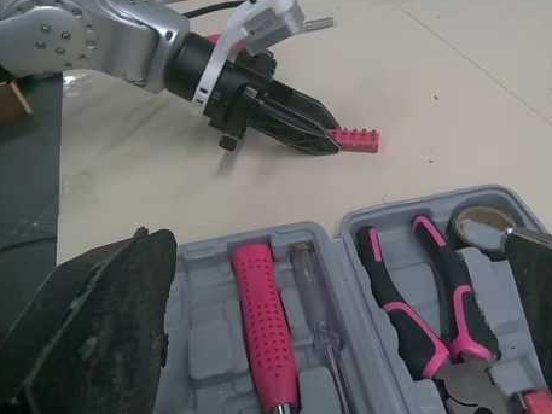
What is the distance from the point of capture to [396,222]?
0.30m

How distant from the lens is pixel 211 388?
0.775 ft

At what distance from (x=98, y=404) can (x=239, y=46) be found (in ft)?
1.01

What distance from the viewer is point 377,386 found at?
21.9 cm

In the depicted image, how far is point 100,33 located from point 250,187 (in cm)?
14.8

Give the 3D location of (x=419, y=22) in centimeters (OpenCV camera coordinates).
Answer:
(17.3, -22.3, 55.6)

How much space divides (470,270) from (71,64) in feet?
0.97

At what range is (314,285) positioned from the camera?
270mm

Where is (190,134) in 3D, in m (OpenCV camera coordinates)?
(-0.075, -0.063, 0.417)

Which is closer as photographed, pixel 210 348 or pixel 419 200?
pixel 210 348

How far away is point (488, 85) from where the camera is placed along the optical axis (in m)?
0.45

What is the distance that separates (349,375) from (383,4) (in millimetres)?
522

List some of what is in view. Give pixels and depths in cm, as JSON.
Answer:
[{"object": "slim screwdriver", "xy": [323, 324], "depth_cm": 25.3}]

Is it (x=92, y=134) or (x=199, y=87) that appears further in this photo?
(x=92, y=134)

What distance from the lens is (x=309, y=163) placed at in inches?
14.74

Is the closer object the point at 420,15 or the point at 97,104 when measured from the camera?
the point at 97,104

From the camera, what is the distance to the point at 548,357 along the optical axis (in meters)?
0.08

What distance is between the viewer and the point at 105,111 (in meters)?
0.46
